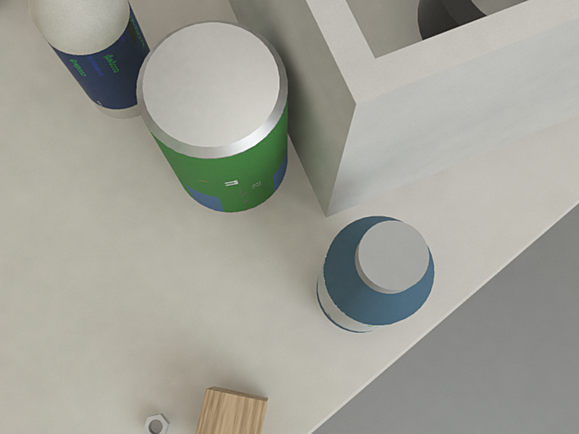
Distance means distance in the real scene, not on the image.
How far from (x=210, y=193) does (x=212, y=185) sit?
0.058 ft

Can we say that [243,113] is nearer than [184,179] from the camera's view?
Yes

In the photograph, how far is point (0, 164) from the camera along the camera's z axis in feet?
1.247

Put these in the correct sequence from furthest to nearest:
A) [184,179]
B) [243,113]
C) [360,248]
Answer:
[184,179] > [243,113] > [360,248]

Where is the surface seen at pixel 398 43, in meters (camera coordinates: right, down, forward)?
(0.076, -0.122, 0.400)

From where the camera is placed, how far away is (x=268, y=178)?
1.092 ft

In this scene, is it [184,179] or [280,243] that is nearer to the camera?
[184,179]

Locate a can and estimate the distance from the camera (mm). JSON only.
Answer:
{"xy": [218, 112], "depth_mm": 271}

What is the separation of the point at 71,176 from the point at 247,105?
0.166 meters

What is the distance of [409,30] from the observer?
0.402 meters

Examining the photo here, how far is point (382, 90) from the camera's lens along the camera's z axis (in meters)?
0.208

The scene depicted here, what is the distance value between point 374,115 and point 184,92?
9.8cm

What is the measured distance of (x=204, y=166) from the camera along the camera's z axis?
28.2cm

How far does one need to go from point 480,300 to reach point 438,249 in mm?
993

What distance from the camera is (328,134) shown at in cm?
27.0

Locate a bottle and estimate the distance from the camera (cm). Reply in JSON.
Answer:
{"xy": [375, 274], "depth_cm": 23.9}

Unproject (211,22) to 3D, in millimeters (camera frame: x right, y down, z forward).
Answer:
(-39, -96, 283)

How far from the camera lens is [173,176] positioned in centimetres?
37.8

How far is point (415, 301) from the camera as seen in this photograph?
26.6 centimetres
